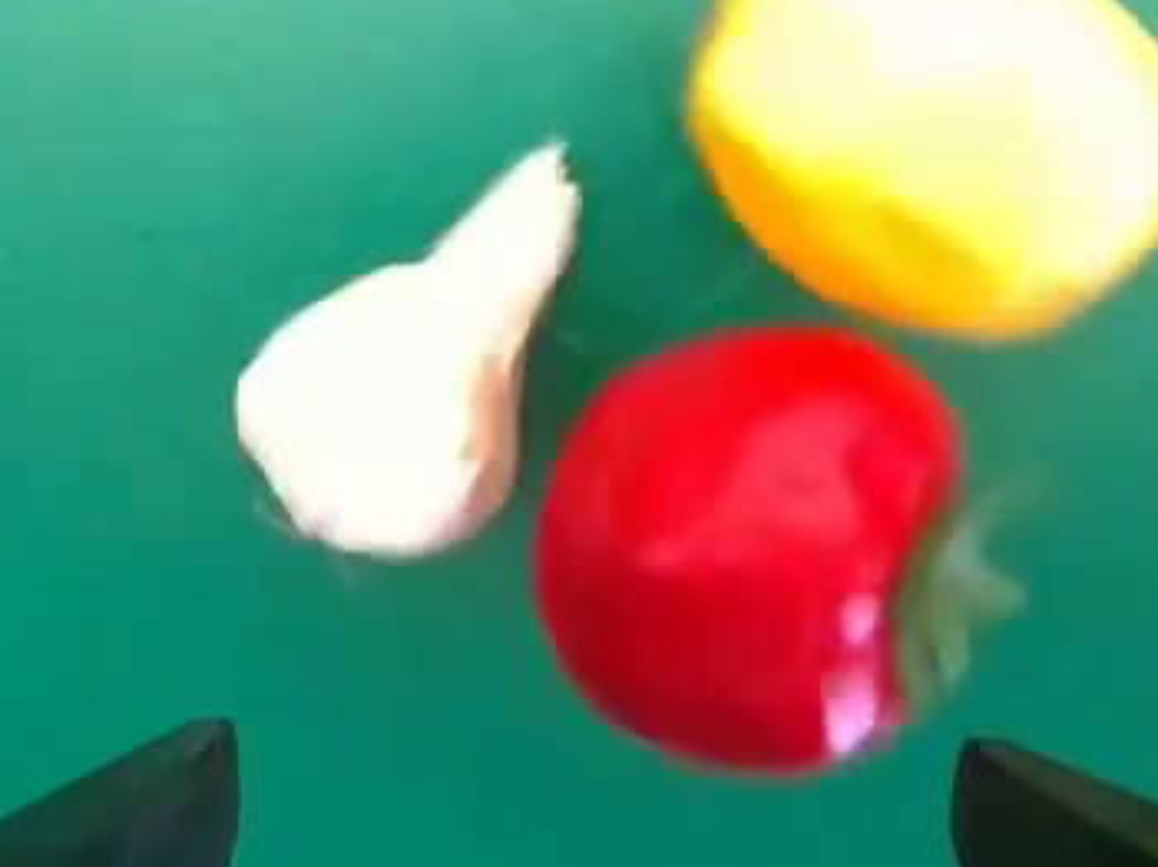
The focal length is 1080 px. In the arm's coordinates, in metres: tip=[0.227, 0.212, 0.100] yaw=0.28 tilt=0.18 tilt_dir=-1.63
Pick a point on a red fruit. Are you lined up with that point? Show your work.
Red fruit: at (756, 474)
Where the gripper would land: (600, 549)
Gap right in the image ≈ 0.020 m
Gap up in the image ≈ 0.012 m
Image right, in the arm's axes = (cos(yaw), sin(yaw)) = (cos(0.28), sin(0.28)) = (0.961, 0.276)
Image up, in the arm's axes = (-sin(yaw), cos(yaw)) = (-0.276, 0.961)
Move = gap right * image right + gap up * image up = 0.020 * (0.961, 0.276) + 0.012 * (-0.276, 0.961) = (0.016, 0.017) m
New position = tip + move = (0.227, 0.212) + (0.016, 0.017) = (0.243, 0.229) m
Distance to move = sqrt(0.016^2 + 0.017^2) = 0.023 m
Lined up (within 0.02 m)? 0.023 >= 0.02, so no
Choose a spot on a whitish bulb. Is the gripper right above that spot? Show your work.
Whitish bulb: at (382, 378)
Where the gripper would land: (600, 549)
Gap right in the image ≈ -0.033 m
Gap up in the image ≈ 0.016 m
Image right, in the arm's axes = (cos(yaw), sin(yaw)) = (cos(0.28), sin(0.28)) = (0.961, 0.276)
Image up, in the arm's axes = (-sin(yaw), cos(yaw)) = (-0.276, 0.961)
Move = gap right * image right + gap up * image up = -0.033 * (0.961, 0.276) + 0.016 * (-0.276, 0.961) = (-0.036, 0.006) m
New position = tip + move = (0.227, 0.212) + (-0.036, 0.006) = (0.191, 0.218) m
Distance to move = sqrt((-0.036)^2 + 0.006^2) = 0.036 m
Lined up (within 0.02 m)? 0.036 >= 0.02, so no
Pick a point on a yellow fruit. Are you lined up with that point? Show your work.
Yellow fruit: at (941, 127)
Where the gripper would land: (600, 549)
Gap right in the image ≈ 0.039 m
Gap up in the image ≈ 0.053 m
Image right, in the arm's axes = (cos(yaw), sin(yaw)) = (cos(0.28), sin(0.28)) = (0.961, 0.276)
Image up, in the arm's axes = (-sin(yaw), cos(yaw)) = (-0.276, 0.961)
Move = gap right * image right + gap up * image up = 0.039 * (0.961, 0.276) + 0.053 * (-0.276, 0.961) = (0.023, 0.062) m
New position = tip + move = (0.227, 0.212) + (0.023, 0.062) = (0.250, 0.274) m
Distance to move = sqrt(0.023^2 + 0.062^2) = 0.066 m
Lined up (within 0.02 m)? 0.066 >= 0.02, so no
